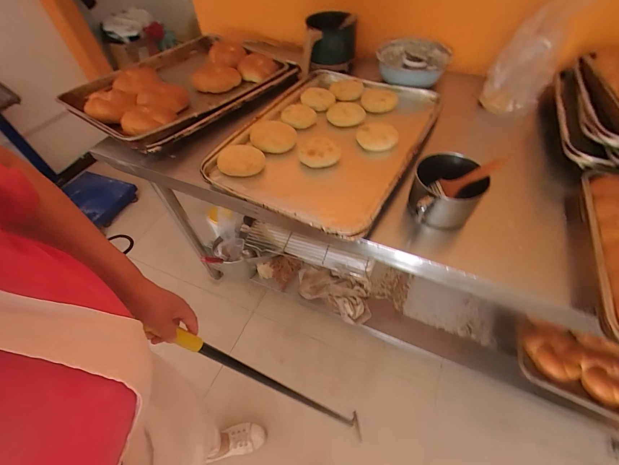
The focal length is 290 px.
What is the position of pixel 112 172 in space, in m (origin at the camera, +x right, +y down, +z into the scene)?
(-1.202, -0.367, 1.770)

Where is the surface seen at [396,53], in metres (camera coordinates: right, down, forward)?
(0.282, -0.582, 0.941)

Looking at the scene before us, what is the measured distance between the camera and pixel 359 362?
3.734 feet

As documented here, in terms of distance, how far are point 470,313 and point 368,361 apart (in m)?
0.420

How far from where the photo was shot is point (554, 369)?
2.405 feet

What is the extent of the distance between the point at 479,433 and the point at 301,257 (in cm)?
85.1

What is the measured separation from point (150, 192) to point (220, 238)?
2.967ft

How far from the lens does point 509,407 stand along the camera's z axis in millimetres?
960

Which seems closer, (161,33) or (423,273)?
(423,273)

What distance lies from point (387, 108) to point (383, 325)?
28.46 inches

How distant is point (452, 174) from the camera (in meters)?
0.573

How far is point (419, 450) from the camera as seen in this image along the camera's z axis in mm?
951

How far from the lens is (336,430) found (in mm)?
1016

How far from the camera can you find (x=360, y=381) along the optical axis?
110.2 centimetres

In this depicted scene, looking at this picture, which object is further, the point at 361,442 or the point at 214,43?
the point at 214,43

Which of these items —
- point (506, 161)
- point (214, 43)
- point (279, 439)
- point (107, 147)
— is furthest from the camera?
point (214, 43)

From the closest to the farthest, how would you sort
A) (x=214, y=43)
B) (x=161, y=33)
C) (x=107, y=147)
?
(x=107, y=147) → (x=214, y=43) → (x=161, y=33)

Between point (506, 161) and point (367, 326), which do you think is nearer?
point (506, 161)

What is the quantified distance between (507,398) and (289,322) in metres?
0.822

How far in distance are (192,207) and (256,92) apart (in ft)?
2.979

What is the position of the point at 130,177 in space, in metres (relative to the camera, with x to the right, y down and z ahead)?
(-1.076, -0.328, 1.741)

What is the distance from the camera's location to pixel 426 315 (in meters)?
1.086

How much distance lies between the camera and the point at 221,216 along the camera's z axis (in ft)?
3.768
